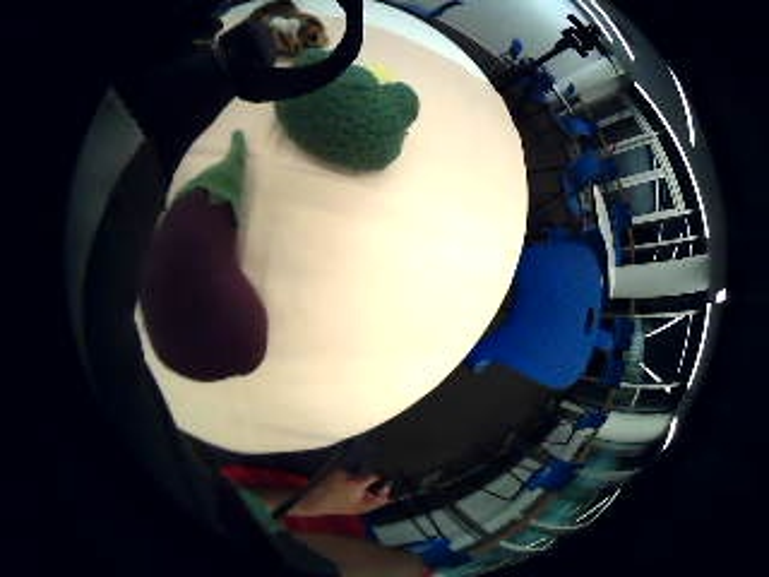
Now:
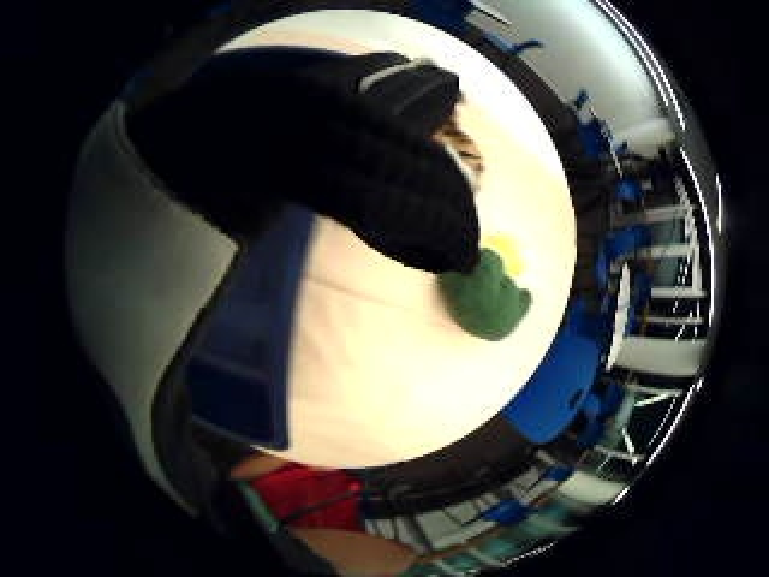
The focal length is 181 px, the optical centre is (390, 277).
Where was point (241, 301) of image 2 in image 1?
out of view
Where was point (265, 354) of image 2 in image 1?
out of view
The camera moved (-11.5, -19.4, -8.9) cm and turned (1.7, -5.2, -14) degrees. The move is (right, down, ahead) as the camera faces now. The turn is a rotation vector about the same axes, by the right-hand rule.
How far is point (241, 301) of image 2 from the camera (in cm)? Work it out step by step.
In image 1: out of view, so can't triangulate
Estimated depth ~ 15.3 cm
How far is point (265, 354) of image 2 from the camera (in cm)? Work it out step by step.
In image 1: out of view, so can't triangulate
Estimated depth ~ 15.3 cm
